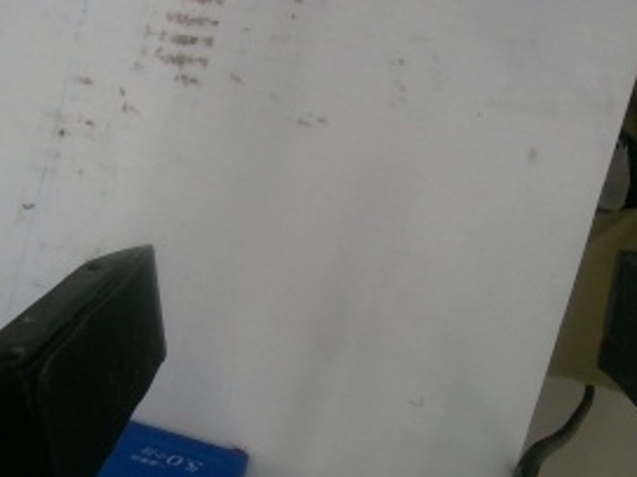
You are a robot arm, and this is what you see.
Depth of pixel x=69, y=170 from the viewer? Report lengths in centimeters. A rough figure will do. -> 29 cm
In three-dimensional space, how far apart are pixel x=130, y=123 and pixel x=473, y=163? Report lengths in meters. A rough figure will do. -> 0.19 m
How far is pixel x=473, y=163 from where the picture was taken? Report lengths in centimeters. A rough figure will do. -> 27 cm
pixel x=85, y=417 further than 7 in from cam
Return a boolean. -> False
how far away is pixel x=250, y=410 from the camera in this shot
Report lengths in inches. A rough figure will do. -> 11 in
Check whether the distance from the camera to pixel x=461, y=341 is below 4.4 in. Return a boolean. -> False
